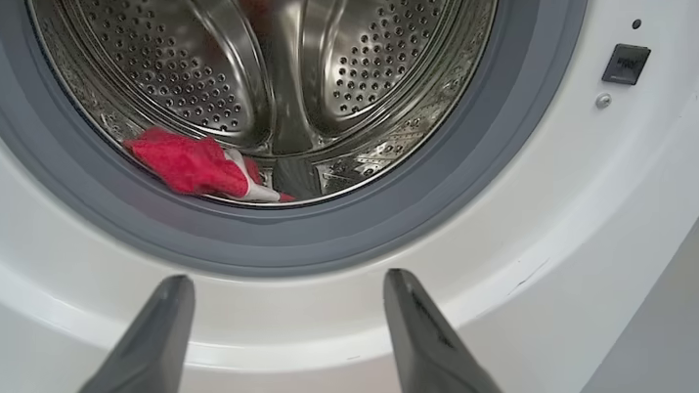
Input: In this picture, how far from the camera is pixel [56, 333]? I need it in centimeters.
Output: The depth is 29.1 cm.
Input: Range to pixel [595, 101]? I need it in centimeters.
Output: Estimated at 28.8 cm.
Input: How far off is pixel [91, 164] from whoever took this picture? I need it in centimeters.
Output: Maybe 26.7 cm.
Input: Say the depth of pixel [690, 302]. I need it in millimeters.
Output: The depth is 847 mm.
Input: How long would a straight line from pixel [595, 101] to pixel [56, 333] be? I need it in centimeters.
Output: Estimated: 36.2 cm.
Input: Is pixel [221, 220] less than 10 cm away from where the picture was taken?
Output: nope
